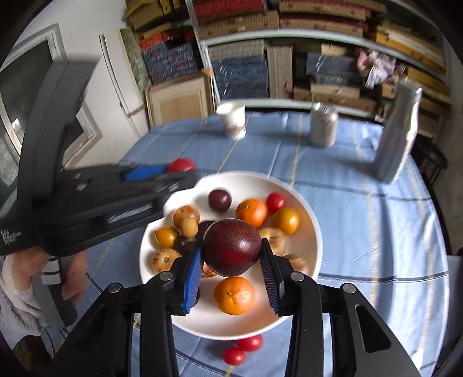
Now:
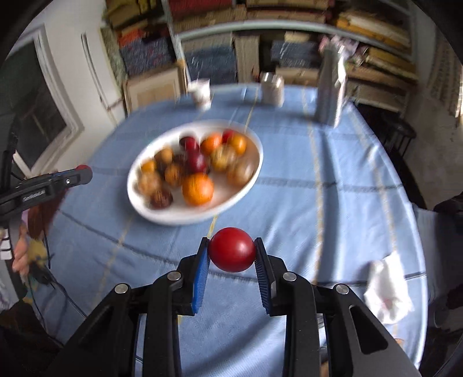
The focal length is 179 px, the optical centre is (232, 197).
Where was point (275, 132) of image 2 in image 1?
[330, 192]
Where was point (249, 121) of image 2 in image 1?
[296, 172]
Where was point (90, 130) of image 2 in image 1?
[109, 137]
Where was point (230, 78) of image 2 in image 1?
[261, 92]
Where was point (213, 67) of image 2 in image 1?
[242, 78]
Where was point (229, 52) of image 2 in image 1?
[261, 63]
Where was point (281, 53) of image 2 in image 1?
[317, 67]
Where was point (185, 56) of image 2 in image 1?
[212, 65]
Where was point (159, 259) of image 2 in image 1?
[183, 355]
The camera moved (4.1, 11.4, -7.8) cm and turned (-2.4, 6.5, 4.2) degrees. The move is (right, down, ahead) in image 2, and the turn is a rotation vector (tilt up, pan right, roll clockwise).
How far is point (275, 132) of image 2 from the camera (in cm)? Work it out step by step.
In image 1: (330, 192)
Lens distortion: too large to triangulate
Depth: about 37.9 cm
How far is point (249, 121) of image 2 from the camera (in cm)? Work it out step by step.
In image 1: (296, 172)
Lens distortion: too large to triangulate
Depth: about 42.3 cm
